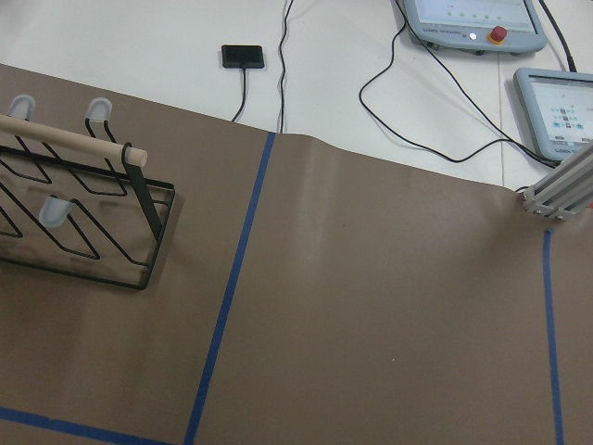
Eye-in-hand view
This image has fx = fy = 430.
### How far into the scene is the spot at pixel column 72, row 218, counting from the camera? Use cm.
Roughly 49.8 cm from the viewpoint.

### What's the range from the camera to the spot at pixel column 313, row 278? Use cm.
51.4 cm, roughly.

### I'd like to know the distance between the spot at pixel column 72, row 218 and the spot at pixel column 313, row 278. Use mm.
289 mm

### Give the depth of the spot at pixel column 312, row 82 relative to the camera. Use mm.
The spot at pixel column 312, row 82 sits about 787 mm away.

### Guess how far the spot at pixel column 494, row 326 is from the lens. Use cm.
It's about 52.3 cm away.

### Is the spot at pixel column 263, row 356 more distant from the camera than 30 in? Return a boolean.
False

